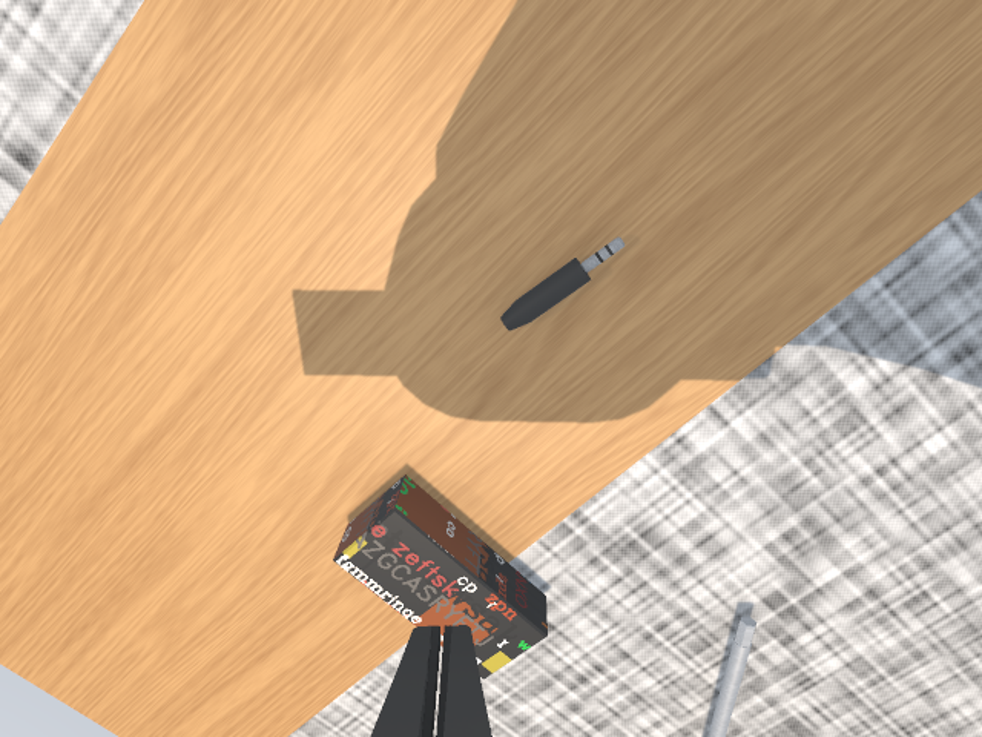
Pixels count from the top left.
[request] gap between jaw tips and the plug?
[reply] 10.0cm
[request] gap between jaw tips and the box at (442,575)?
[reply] 6.8cm
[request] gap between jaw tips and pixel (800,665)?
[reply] 17.9cm
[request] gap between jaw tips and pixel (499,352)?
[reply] 9.0cm
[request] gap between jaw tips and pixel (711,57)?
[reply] 16.4cm
